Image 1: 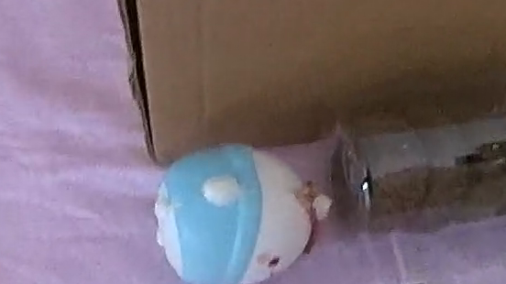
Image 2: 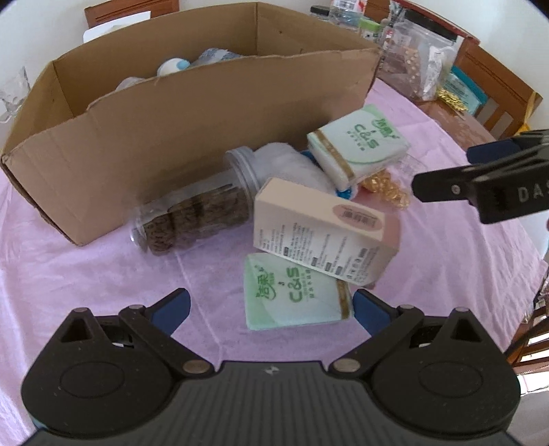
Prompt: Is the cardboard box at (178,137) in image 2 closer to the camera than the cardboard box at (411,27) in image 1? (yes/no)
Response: yes

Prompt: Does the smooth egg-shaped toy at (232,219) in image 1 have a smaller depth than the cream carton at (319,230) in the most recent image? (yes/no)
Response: no

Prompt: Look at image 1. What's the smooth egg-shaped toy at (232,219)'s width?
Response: 0.048 m

